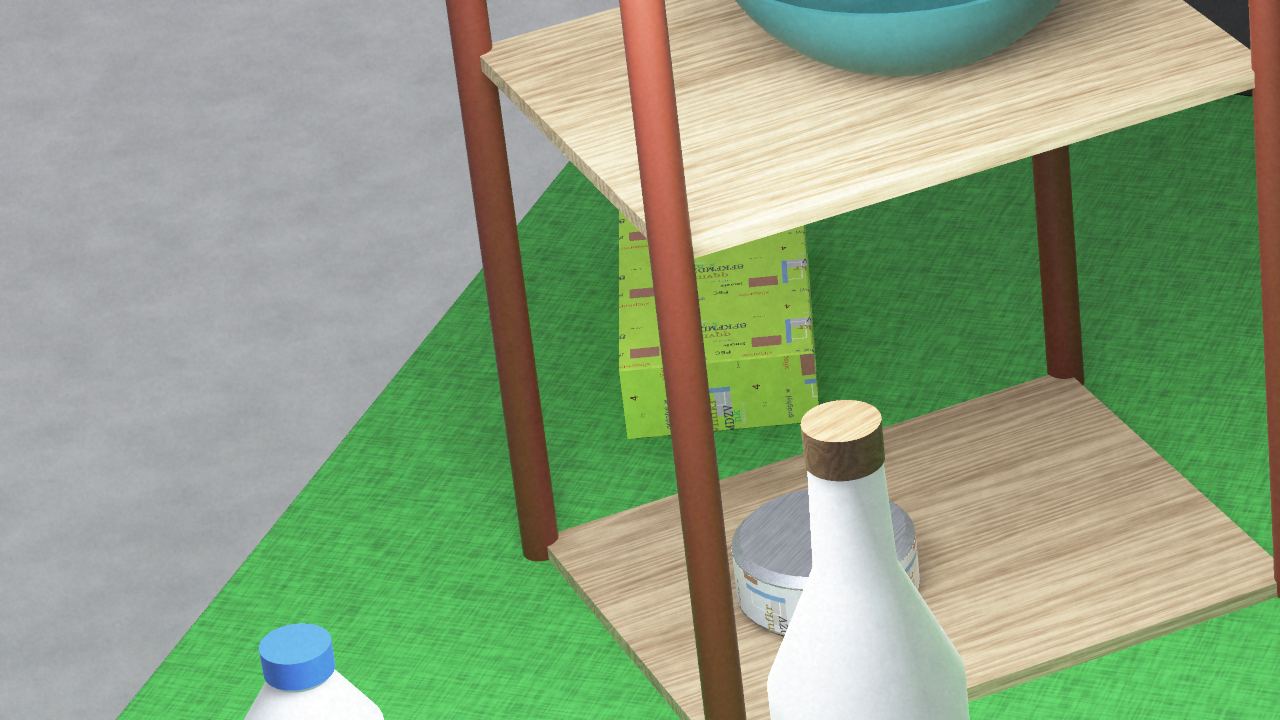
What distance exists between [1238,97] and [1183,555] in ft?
1.553

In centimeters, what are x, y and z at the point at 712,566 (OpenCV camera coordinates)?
(3.1, 8.8, 198.7)

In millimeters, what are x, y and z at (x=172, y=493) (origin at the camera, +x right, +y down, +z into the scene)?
(-361, 103, 3597)

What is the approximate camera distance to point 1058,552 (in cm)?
217.3

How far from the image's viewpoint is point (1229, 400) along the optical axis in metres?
2.288

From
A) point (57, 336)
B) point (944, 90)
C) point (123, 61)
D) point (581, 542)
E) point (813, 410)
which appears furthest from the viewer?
point (123, 61)

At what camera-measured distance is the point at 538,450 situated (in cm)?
219.9

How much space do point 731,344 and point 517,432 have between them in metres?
0.159

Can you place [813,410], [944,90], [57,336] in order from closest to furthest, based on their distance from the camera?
1. [813,410]
2. [944,90]
3. [57,336]

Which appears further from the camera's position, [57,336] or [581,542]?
[57,336]

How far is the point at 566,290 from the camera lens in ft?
8.053

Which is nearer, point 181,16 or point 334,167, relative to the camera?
point 334,167

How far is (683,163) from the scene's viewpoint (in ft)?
6.507

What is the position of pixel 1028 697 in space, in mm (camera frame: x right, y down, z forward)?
(174, 151, 2087)

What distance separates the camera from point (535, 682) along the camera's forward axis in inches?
84.20

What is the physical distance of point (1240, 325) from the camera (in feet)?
7.709

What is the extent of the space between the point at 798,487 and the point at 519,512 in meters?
0.137

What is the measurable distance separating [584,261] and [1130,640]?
1.579 ft

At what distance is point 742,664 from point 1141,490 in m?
0.225

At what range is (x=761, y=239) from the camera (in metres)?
2.396

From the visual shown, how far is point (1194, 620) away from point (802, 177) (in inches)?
12.30

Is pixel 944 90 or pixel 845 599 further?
pixel 944 90

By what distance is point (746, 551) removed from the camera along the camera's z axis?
2.137 m
